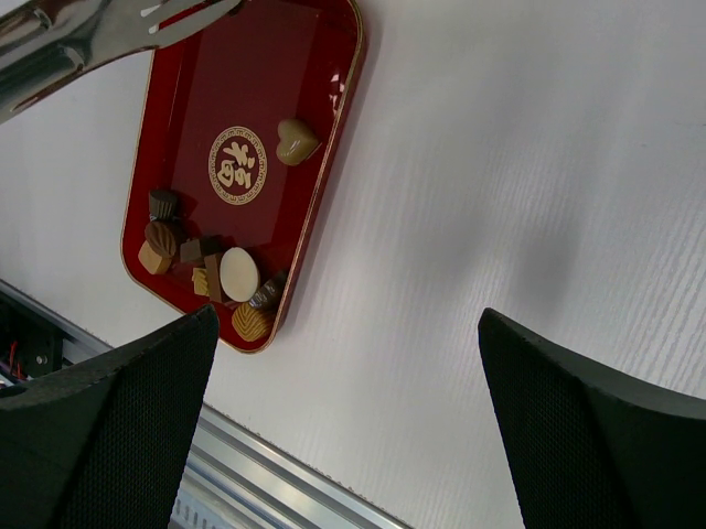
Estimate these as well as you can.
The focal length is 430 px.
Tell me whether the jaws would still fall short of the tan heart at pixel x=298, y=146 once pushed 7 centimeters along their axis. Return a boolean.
true
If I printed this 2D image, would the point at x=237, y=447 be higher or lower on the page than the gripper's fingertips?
lower
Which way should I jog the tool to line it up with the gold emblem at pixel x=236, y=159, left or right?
left
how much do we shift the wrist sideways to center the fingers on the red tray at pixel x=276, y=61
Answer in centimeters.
left 5.0 centimeters
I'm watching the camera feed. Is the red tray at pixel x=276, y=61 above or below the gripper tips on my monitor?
above
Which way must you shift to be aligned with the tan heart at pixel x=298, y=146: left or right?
left
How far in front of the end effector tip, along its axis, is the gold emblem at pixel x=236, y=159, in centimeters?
17.4 centimeters
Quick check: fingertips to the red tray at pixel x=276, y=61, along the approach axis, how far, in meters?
0.203 meters
